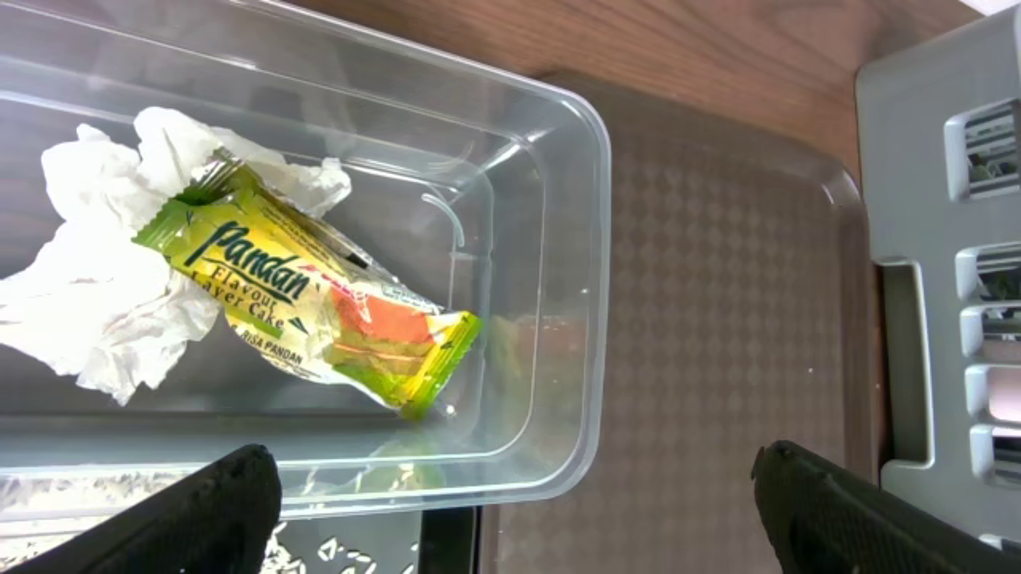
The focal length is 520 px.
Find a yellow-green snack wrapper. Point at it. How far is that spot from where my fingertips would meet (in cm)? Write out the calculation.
Where the fingertips would meet: at (508, 471), depth ≈ 9.5 cm
Yellow-green snack wrapper: at (303, 295), depth ≈ 20.4 cm
Ahead = object depth - fingertip depth = 20.4 - 9.5 = 10.9 cm
Right of the fingertips ≈ -8.2 cm
Down from the fingertips ≈ -3.1 cm
Distance = sqrt(ahead^2 + right^2 + down^2) = sqrt(10.9^2 + (-8.2)^2 + (-3.1)^2) = 14.0 cm
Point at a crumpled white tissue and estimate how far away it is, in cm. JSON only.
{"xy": [96, 287], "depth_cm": 17.6}
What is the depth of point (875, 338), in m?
0.40
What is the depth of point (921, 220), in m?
0.38
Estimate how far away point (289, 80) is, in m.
0.17
